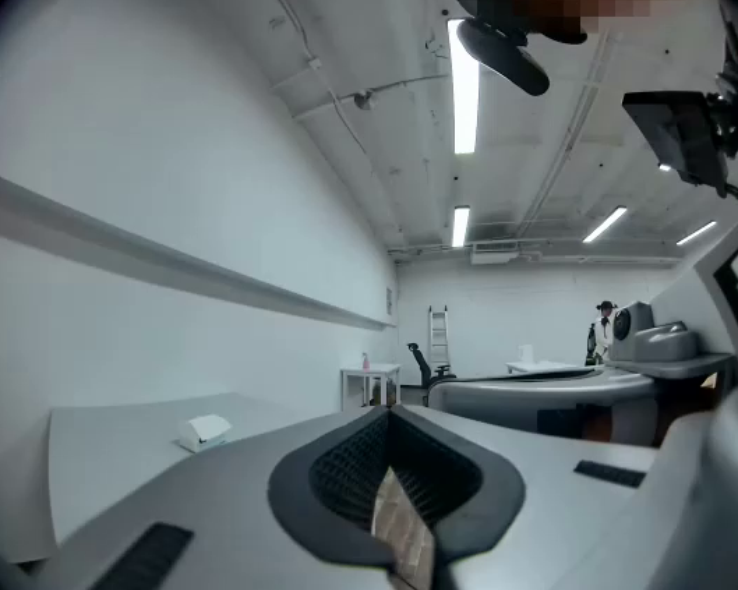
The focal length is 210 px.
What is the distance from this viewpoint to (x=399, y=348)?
4.489 meters

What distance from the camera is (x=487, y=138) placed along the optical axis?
1.955 meters

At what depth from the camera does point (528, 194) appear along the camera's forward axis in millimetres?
2697

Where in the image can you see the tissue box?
(202, 431)

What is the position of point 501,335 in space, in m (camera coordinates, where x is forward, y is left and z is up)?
(3.850, -2.766, -0.834)

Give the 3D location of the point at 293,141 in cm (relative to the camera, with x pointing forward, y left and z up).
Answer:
(169.2, 71.9, 142.9)

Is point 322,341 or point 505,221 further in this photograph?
point 505,221

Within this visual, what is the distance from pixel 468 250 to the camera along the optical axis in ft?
13.998

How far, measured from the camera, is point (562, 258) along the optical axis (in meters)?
3.393

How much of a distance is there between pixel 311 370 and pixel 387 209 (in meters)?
2.439

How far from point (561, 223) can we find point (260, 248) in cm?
506.7

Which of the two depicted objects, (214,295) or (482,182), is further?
(482,182)

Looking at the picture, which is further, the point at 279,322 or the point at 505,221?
the point at 505,221

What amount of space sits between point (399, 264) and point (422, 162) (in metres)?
2.639

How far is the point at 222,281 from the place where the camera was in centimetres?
126.3

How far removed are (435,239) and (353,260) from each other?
2110 mm

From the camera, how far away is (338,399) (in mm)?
2385

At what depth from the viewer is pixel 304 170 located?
1.867 m
